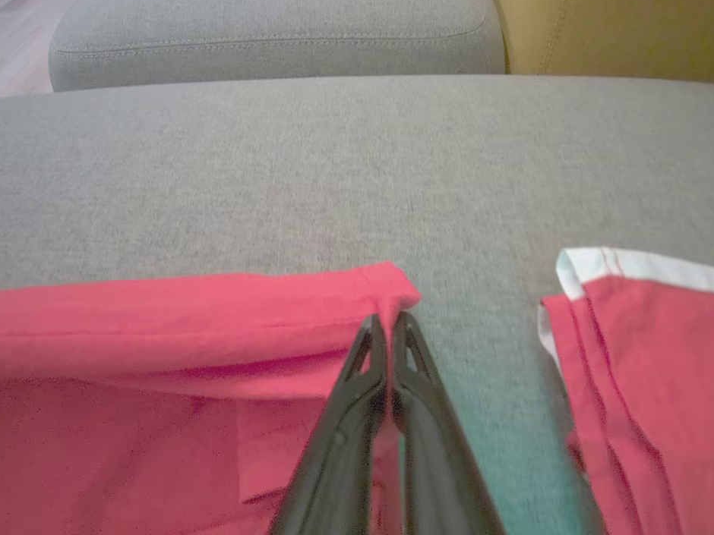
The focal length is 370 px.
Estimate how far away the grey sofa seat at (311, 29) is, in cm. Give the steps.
True span ≈ 52.4 cm
Endpoints: (53, 40), (498, 22)
Span in the image = √((498 - 53)² + (40 - 22)²) = 445 px
Distance from the camera = focal length × true span / span in the image = 370 × 52.4 / 445 = 43.6 cm
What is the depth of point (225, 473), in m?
0.133
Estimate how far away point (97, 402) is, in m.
0.142
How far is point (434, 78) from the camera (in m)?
0.276
